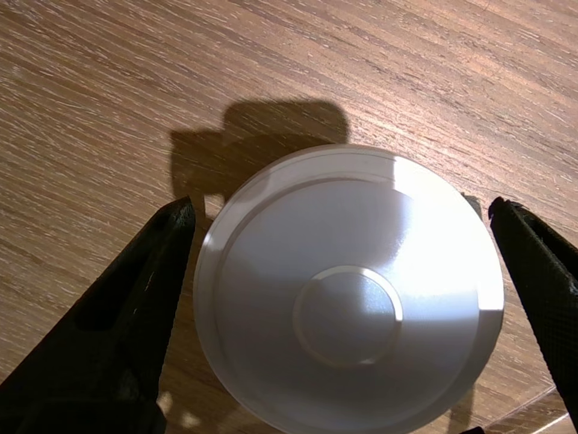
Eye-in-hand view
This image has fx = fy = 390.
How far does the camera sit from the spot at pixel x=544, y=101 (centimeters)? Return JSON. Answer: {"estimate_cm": 13}
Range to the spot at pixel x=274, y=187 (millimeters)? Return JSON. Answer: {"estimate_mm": 91}
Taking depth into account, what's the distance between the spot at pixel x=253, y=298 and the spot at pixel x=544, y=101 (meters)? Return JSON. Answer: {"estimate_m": 0.12}
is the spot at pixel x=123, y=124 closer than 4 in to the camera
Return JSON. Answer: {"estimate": false}
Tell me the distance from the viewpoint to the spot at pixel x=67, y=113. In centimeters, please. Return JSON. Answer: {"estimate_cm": 15}
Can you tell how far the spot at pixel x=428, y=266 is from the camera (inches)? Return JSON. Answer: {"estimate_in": 3}
